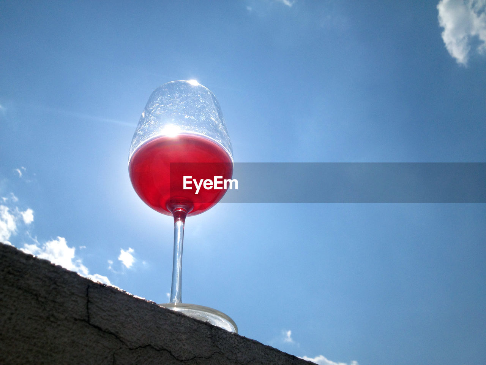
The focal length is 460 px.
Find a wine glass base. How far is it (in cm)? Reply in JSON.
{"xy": [203, 314], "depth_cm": 30.6}
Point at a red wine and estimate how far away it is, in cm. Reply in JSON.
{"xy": [172, 180], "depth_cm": 40.1}
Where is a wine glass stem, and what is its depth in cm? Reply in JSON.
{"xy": [178, 255], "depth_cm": 35.6}
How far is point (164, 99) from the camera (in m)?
0.43
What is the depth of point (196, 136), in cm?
39.6
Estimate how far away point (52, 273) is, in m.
0.22
